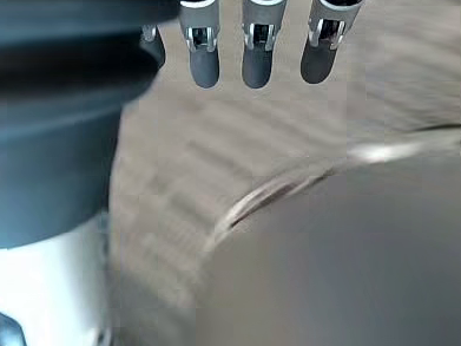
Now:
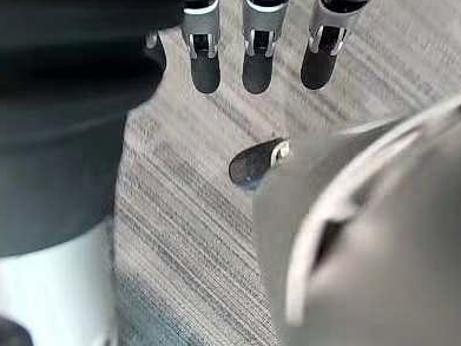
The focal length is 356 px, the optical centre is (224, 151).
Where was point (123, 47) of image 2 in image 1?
on the gripper
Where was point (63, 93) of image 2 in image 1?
on the gripper
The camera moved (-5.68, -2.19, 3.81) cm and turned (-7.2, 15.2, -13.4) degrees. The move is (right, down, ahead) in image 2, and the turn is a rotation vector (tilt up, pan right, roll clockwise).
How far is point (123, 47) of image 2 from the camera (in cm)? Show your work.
Match in image 1: it moves with the camera, so can't triangulate
Estimated depth ≈ 6.3 cm
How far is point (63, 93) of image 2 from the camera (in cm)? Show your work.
Match in image 1: it moves with the camera, so can't triangulate
Estimated depth ≈ 5.4 cm
